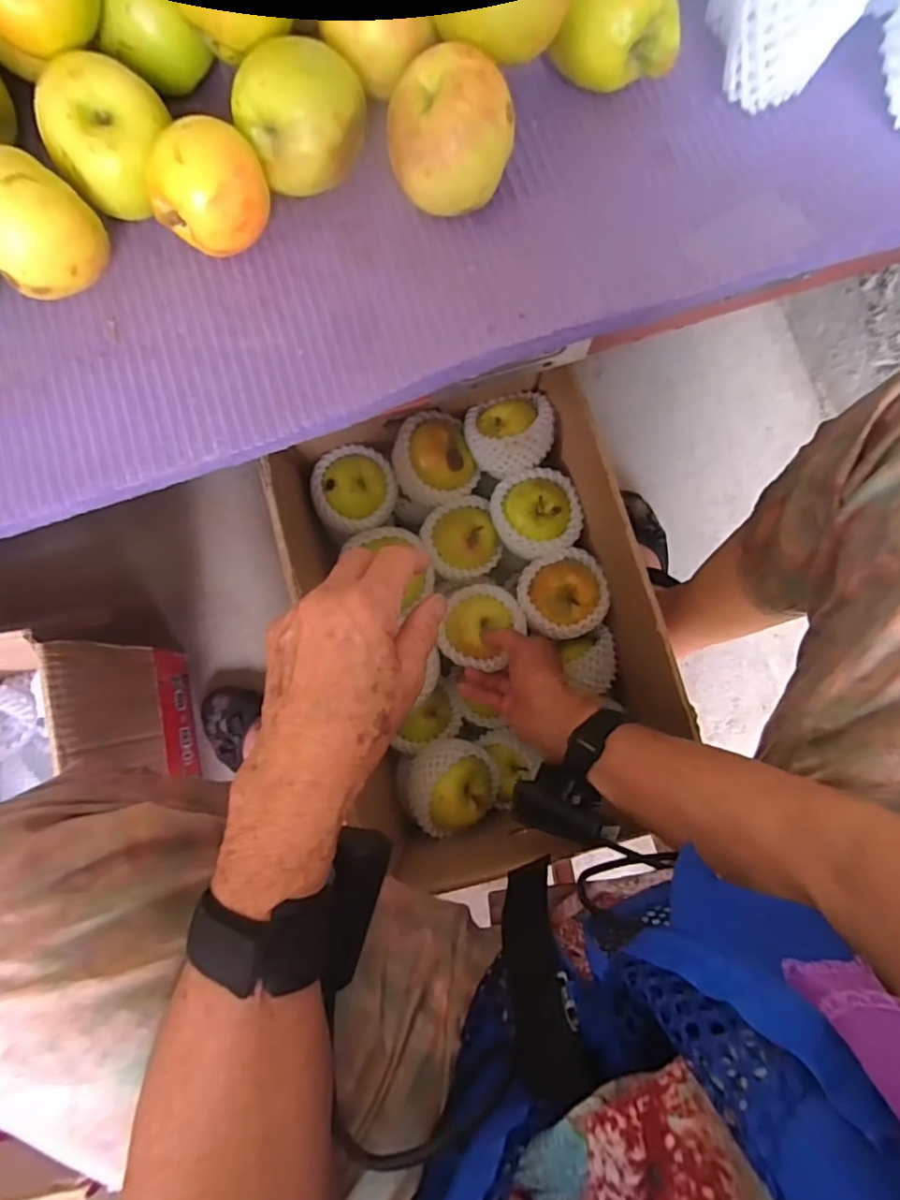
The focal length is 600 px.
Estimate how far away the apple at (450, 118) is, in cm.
29.2
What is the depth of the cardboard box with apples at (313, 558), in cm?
54.0
